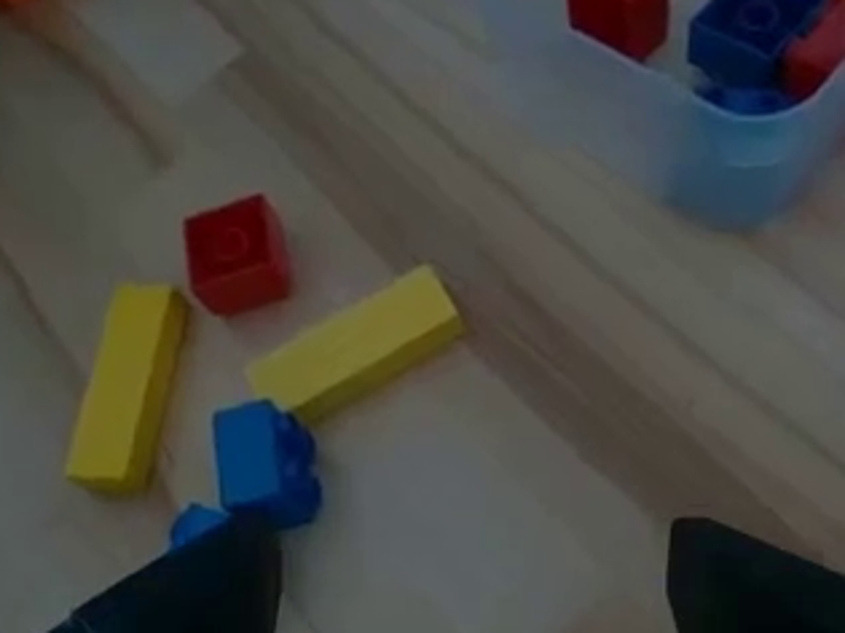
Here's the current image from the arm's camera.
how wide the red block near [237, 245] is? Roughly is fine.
approximately 4 centimeters

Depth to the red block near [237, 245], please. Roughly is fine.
approximately 31 centimeters

